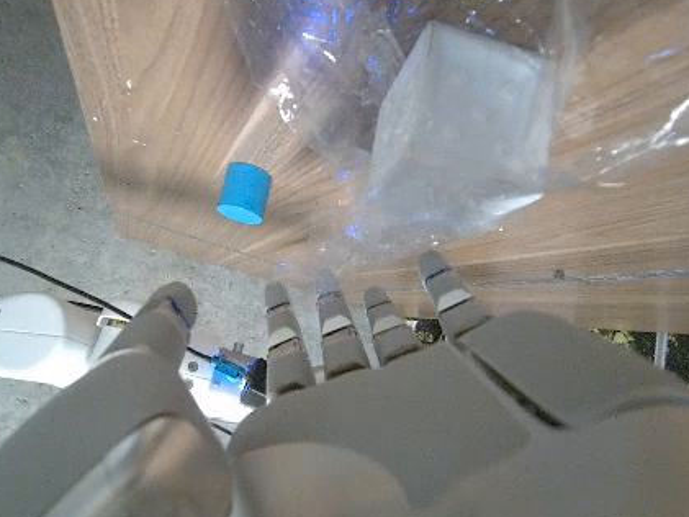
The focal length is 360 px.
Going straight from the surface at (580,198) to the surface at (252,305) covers 716 mm.
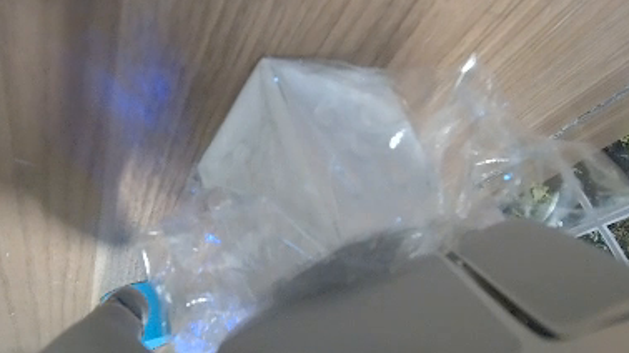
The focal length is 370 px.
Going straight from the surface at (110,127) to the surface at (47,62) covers 26 mm.
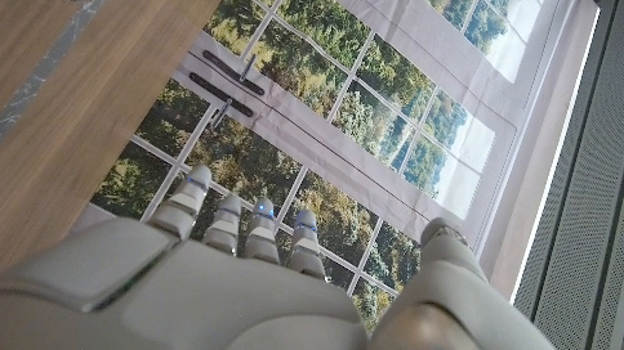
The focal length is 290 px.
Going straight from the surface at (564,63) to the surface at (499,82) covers 259 mm.
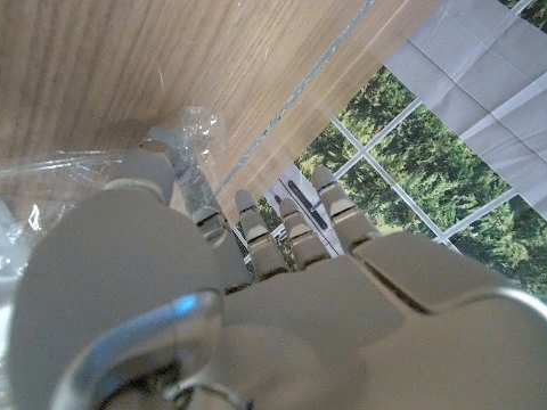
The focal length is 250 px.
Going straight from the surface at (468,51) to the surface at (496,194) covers 213 mm.
